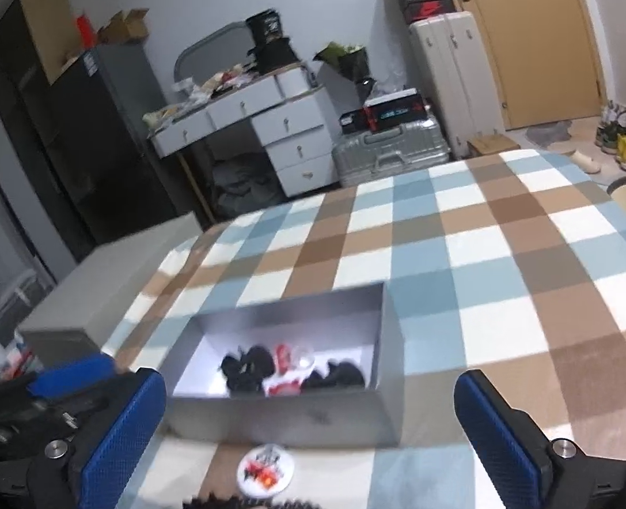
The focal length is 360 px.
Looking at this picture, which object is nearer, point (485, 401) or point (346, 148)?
point (485, 401)

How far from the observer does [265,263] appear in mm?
496

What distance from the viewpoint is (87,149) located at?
1895 mm

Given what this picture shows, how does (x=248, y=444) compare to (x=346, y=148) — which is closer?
(x=248, y=444)

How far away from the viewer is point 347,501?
177 millimetres

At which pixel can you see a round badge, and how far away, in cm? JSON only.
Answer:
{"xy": [266, 469], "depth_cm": 21.0}

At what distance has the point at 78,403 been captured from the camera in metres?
0.110

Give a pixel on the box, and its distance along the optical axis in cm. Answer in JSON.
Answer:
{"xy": [291, 422], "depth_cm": 20.6}

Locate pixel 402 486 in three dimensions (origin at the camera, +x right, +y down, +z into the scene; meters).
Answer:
(0.054, 0.137, 0.174)

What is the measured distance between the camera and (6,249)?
2392 millimetres

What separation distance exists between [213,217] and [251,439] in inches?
81.01

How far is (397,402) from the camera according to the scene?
20.9 cm

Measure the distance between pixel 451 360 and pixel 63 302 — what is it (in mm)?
732

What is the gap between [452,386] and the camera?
0.730 ft

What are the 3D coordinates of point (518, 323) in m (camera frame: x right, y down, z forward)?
(0.161, 0.052, 0.242)

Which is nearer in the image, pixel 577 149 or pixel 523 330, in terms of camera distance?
pixel 523 330

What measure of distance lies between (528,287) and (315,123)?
152.8 centimetres

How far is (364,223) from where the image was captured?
48.6 cm

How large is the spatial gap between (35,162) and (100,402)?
2955mm

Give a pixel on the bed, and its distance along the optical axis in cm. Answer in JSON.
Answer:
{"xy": [503, 272], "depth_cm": 29.6}
